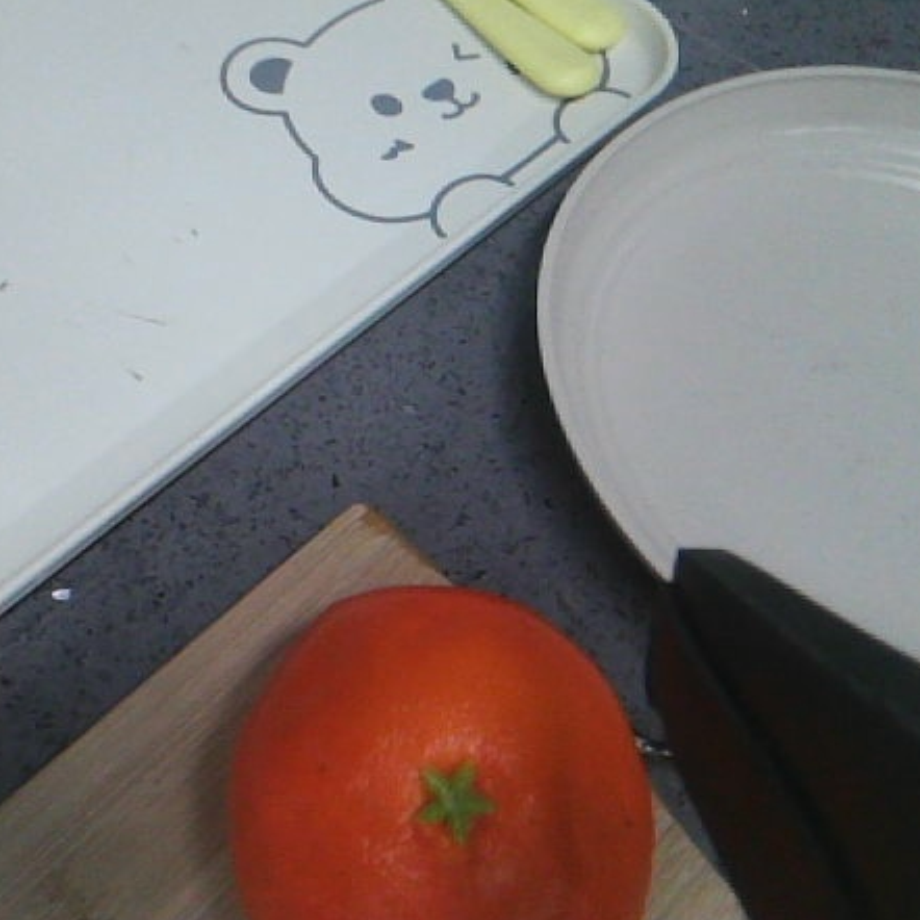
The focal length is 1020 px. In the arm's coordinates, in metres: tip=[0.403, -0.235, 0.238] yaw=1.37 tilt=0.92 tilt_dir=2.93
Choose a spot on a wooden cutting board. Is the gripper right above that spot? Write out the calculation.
Wooden cutting board: at (113, 839)
Where the gripper would land: (300, 775)
Gap right in the image: about -0.034 m
Gap up in the image: about -0.003 m
Image right, in the arm's axes = (cos(yaw), sin(yaw)) = (cos(1.37), sin(1.37)) = (0.199, 0.980)
Image up, in the arm's axes = (-sin(yaw), cos(yaw)) = (-0.980, 0.199)
Move = gap right * image right + gap up * image up = -0.034 * (0.199, 0.980) + (-0.003) * (-0.980, 0.199) = (-0.004, -0.034) m
New position = tip + move = (0.403, -0.235) + (-0.004, -0.034) = (0.399, -0.269) m
Distance to move = sqrt((-0.004)^2 + (-0.034)^2) = 0.034 m
Lined up (within 0.02 m)? 0.034 >= 0.02, so no
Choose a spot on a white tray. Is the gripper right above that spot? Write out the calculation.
White tray: at (19, 205)
Where the gripper would land: (300, 775)
Gap right in the image: about -0.084 m
Gap up in the image: about 0.170 m
Image right, in the arm's axes = (cos(yaw), sin(yaw)) = (cos(1.37), sin(1.37)) = (0.199, 0.980)
Image up, in the arm's axes = (-sin(yaw), cos(yaw)) = (-0.980, 0.199)
Move = gap right * image right + gap up * image up = -0.084 * (0.199, 0.980) + 0.170 * (-0.980, 0.199) = (-0.183, -0.048) m
New position = tip + move = (0.403, -0.235) + (-0.183, -0.048) = (0.220, -0.283) m
Distance to move = sqrt((-0.183)^2 + (-0.048)^2) = 0.189 m
Lined up (within 0.02 m)? 0.189 >= 0.02, so no
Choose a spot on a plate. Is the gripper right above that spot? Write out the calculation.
Plate: at (760, 298)
Where the gripper would land: (300, 775)
Gap right in the image: about 0.129 m
Gap up in the image: about 0.144 m
Image right, in the arm's axes = (cos(yaw), sin(yaw)) = (cos(1.37), sin(1.37)) = (0.199, 0.980)
Image up, in the arm's axes = (-sin(yaw), cos(yaw)) = (-0.980, 0.199)
Move = gap right * image right + gap up * image up = 0.129 * (0.199, 0.980) + 0.144 * (-0.980, 0.199) = (-0.115, 0.155) m
New position = tip + move = (0.403, -0.235) + (-0.115, 0.155) = (0.288, -0.080) m
Distance to move = sqrt((-0.115)^2 + 0.155^2) = 0.193 m
Lined up (within 0.02 m)? 0.193 >= 0.02, so no
